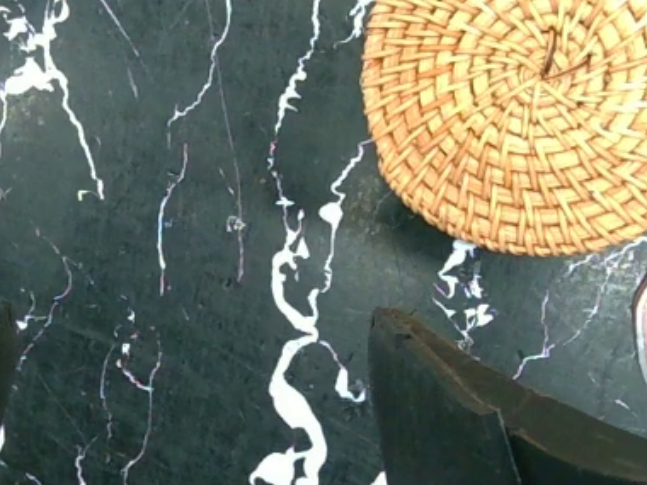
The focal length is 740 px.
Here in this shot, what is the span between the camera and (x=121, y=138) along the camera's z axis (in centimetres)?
23.8

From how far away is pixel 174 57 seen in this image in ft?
0.742

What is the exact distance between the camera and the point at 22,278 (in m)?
0.264

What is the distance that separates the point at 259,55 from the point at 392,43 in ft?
0.133

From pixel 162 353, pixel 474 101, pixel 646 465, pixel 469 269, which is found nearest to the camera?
pixel 646 465

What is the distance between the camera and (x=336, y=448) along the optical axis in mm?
254

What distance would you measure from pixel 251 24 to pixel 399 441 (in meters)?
0.139

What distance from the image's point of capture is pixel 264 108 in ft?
0.737

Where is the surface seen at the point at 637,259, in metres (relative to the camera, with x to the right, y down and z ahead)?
(0.085, 0.005, 0.214)

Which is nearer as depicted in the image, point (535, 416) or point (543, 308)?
point (535, 416)

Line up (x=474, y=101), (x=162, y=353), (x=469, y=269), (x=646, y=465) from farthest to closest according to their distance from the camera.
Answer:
(x=162, y=353) > (x=469, y=269) > (x=474, y=101) > (x=646, y=465)

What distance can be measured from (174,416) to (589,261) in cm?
14.9

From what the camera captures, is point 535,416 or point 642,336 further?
point 642,336

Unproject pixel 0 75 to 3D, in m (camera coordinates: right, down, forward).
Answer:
(-0.111, -0.058, 0.242)

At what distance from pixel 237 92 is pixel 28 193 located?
88 millimetres

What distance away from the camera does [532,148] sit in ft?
0.674

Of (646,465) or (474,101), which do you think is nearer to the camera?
(646,465)

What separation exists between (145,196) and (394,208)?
82 millimetres

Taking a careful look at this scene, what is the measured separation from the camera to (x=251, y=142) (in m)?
0.229

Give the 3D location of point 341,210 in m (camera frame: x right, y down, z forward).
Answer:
(0.005, -0.010, 0.229)

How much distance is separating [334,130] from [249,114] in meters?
0.027

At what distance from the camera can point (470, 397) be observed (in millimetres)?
97

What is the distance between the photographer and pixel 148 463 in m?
0.275
